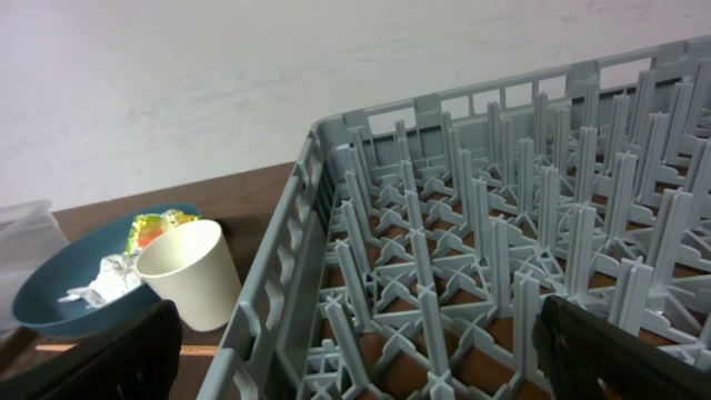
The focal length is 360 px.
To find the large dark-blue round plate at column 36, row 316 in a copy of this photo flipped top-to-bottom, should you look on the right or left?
left
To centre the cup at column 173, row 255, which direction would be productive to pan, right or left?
left
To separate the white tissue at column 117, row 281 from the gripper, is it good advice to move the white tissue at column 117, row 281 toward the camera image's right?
no
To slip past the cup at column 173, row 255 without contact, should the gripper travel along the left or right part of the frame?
right
